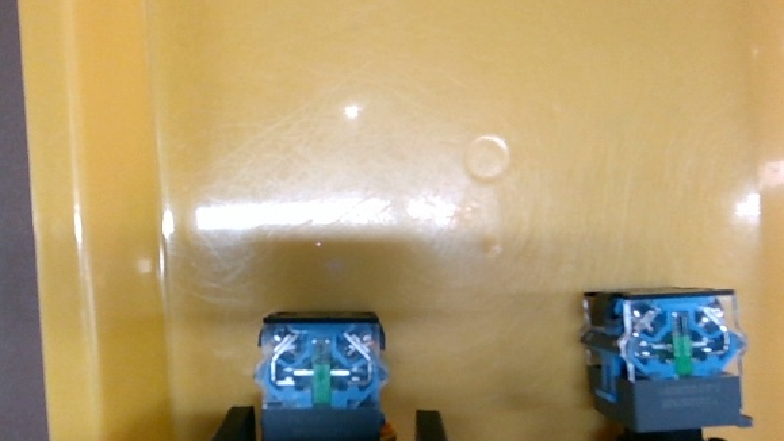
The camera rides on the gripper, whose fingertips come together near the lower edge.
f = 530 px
**Question:** Give me the side offset to the yellow-capped button @ (324, 424), measured from the fingertips. (Unit: cm) Just the number. Positive means right.
**Answer:** -0.2

**Question:** To have my jaws aim straight at the yellow-capped button @ (324, 424), which way in my camera view: up or down?
**Answer:** up

